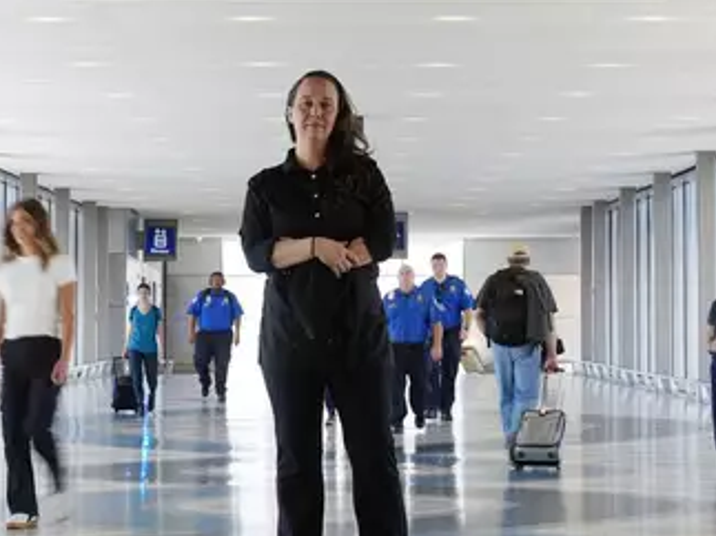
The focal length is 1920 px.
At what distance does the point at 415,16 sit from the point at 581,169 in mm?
19021

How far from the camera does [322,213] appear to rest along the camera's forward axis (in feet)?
21.6

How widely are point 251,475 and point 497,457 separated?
256 centimetres

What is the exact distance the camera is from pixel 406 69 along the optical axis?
20.4m

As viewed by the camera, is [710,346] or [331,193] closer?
[331,193]

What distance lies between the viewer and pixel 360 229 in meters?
6.59

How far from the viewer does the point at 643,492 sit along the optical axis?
12.0 m

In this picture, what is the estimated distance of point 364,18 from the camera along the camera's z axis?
54.8ft

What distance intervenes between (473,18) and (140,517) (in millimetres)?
7821

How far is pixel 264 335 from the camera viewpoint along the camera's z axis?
6.64 metres

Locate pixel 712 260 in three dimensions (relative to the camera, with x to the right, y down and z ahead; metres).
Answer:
(5.82, -0.13, 31.47)

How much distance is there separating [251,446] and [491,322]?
3.47 m

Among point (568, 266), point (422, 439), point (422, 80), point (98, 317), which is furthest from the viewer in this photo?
point (568, 266)

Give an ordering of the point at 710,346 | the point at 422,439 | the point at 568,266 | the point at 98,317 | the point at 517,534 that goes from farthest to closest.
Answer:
the point at 568,266 > the point at 98,317 > the point at 422,439 > the point at 710,346 > the point at 517,534

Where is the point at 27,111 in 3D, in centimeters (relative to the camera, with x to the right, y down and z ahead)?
(-433, -205, 2526)

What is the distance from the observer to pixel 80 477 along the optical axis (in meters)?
13.2

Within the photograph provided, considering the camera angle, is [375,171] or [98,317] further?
[98,317]

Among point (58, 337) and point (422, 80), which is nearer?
point (58, 337)

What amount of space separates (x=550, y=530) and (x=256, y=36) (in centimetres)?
935

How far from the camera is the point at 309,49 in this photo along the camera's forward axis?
18.8 meters

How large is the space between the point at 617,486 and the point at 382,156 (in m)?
19.3

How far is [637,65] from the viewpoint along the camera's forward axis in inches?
792

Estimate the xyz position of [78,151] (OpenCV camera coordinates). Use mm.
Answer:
(-4543, -1894, 31319)
